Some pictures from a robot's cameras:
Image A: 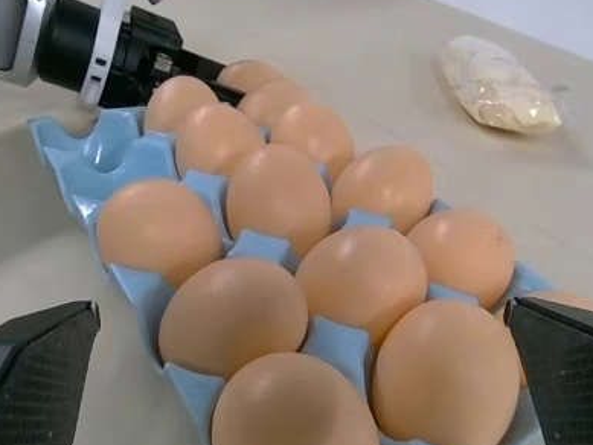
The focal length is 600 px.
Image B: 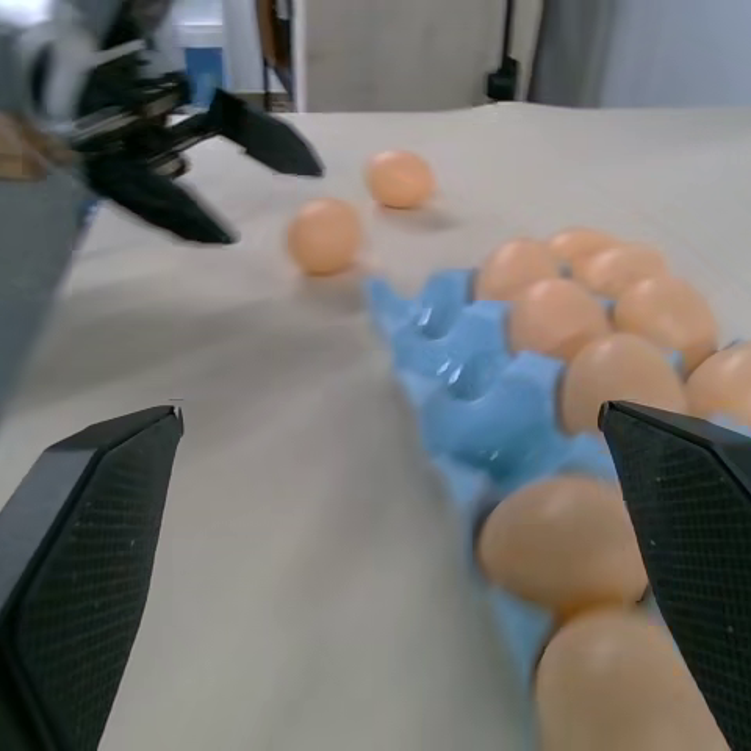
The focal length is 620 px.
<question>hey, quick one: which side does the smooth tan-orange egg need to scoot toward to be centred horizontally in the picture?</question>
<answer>left</answer>
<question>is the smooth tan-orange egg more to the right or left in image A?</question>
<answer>left</answer>
